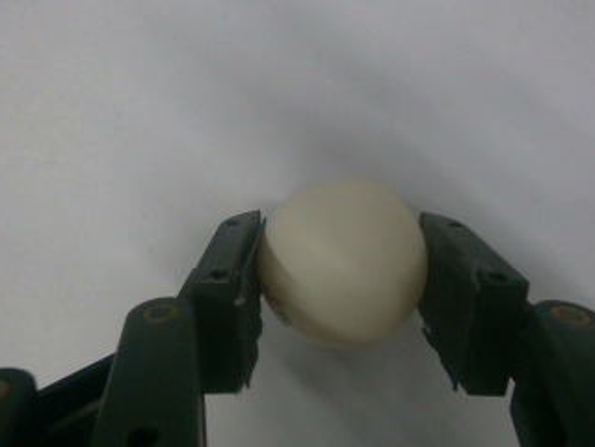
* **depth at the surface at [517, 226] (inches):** 4.9
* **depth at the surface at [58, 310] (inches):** 4.7
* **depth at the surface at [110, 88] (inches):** 5.0
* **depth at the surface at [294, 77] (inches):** 5.1
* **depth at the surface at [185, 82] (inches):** 5.1
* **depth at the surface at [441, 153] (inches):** 5.0
